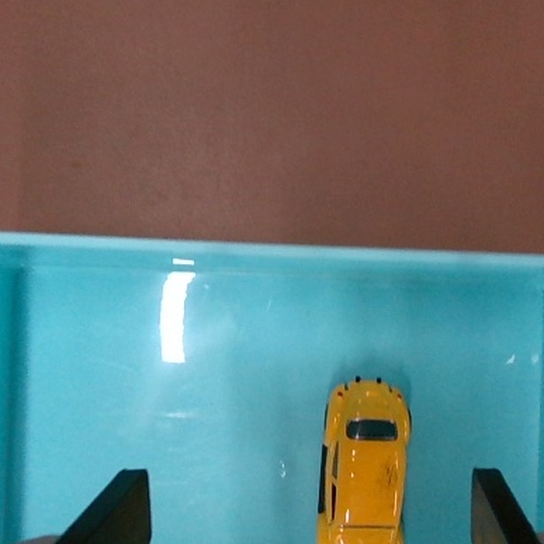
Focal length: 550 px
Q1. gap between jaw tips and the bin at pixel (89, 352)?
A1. Approximately 17.1 centimeters.

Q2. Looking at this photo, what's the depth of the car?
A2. Approximately 25.3 centimeters.

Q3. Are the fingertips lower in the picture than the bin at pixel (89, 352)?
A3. Yes.

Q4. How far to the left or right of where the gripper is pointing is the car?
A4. Right by 1.9 centimeters.

